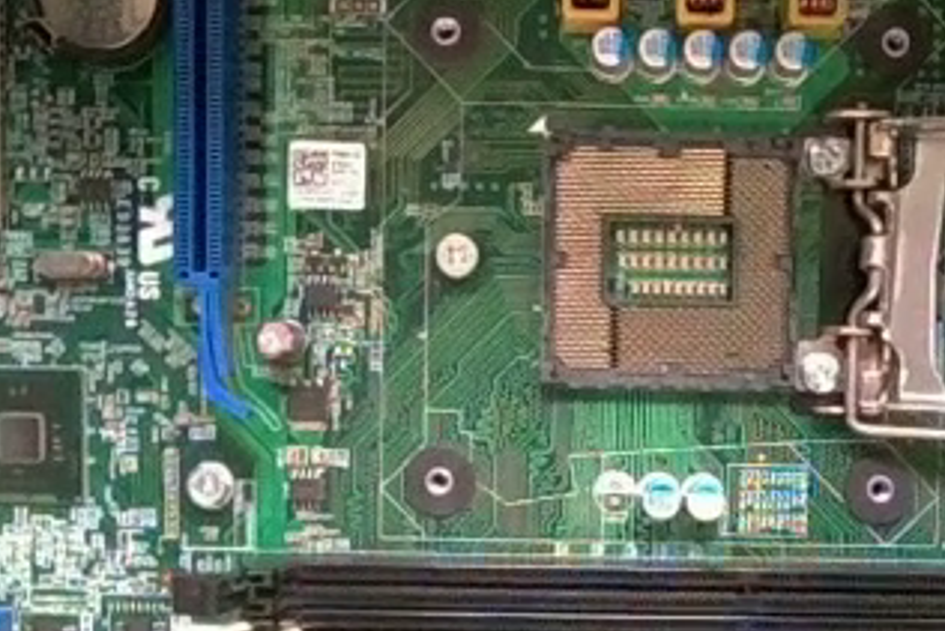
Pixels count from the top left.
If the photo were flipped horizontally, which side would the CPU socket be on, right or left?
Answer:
Left.
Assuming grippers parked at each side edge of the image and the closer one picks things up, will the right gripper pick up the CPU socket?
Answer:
Yes.
